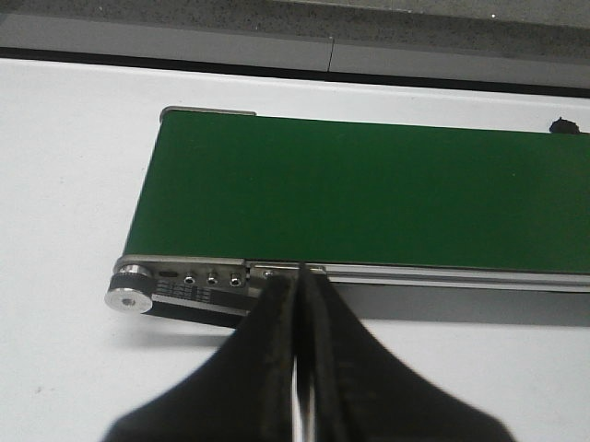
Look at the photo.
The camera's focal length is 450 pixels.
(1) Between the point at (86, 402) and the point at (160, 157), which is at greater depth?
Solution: The point at (160, 157).
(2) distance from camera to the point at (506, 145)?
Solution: Roughly 39.3 centimeters.
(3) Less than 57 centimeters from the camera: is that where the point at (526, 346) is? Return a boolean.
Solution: True
